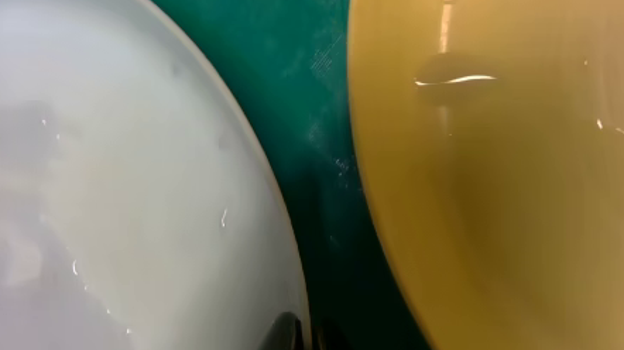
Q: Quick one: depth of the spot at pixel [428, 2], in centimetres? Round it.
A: About 9 centimetres from the camera.
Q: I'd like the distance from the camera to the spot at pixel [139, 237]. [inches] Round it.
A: It's about 4 inches away.
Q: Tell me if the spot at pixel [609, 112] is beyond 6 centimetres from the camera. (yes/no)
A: Yes
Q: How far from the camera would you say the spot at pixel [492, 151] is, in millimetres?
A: About 90 millimetres from the camera.
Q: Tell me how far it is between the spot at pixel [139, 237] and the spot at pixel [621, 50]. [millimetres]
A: It comes to 107 millimetres.
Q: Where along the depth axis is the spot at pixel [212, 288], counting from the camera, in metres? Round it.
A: 0.10 metres, roughly.
